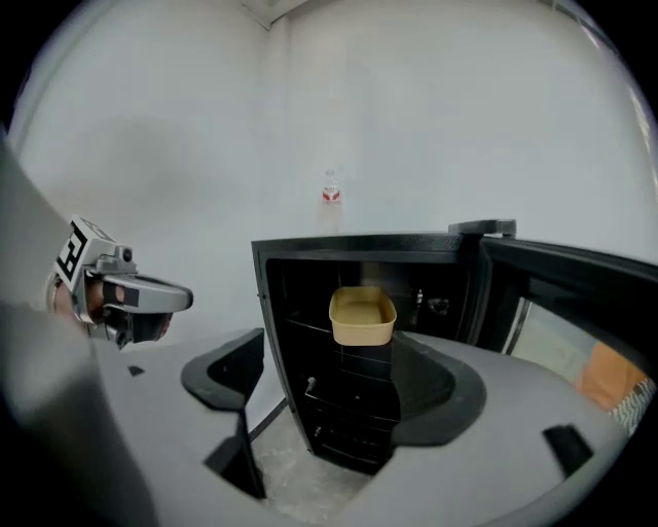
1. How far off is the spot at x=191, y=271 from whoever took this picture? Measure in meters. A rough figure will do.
0.42 metres
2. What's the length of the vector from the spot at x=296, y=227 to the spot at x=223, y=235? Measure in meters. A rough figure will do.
0.30 metres
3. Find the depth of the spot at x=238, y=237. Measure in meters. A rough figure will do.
0.58 metres
